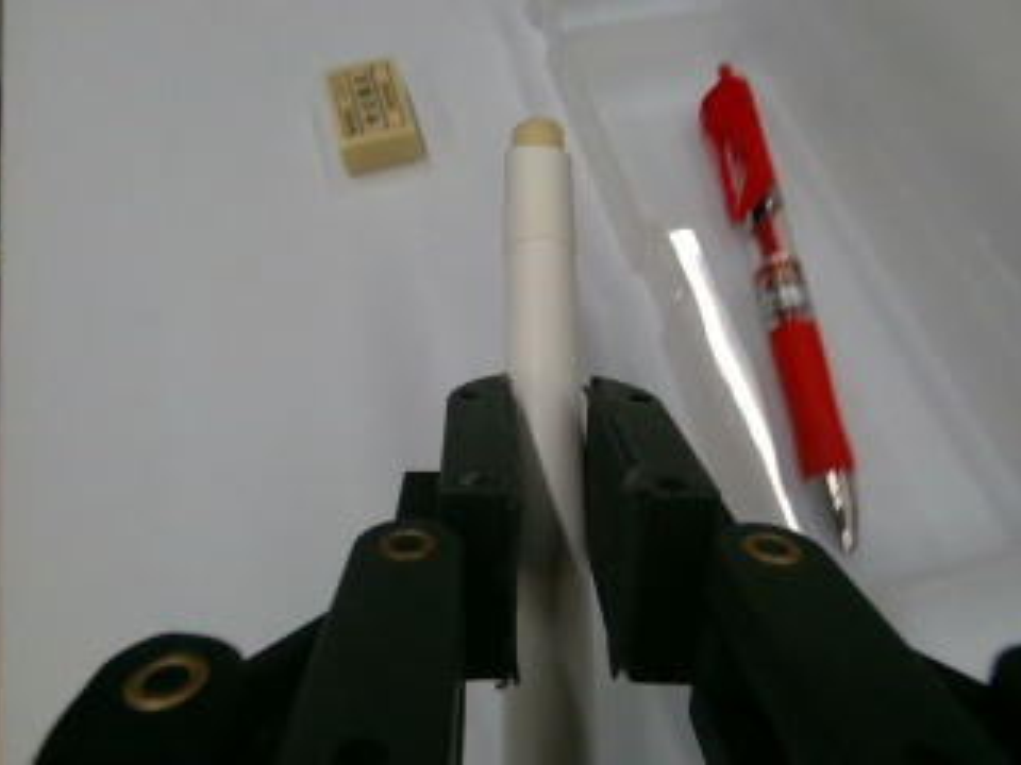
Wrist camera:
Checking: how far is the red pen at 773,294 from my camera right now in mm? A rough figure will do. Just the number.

171

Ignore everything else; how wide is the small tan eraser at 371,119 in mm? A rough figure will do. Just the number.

24

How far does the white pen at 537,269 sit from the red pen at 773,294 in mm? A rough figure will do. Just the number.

99

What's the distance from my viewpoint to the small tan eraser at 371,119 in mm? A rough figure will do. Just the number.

199

